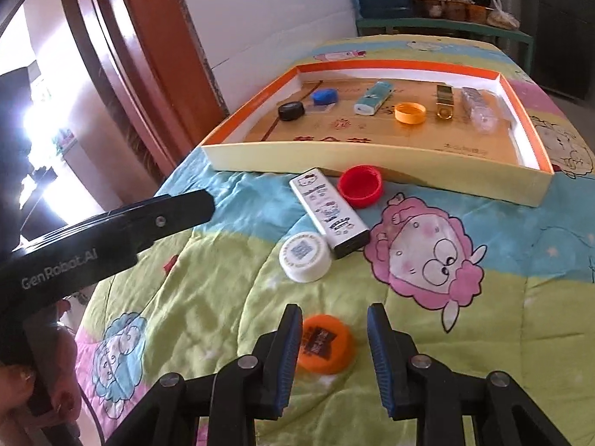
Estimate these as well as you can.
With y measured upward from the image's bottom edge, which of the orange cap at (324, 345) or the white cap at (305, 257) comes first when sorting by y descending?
the white cap
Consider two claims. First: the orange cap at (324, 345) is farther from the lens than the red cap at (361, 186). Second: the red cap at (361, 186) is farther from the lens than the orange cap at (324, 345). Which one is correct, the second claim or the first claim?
the second claim
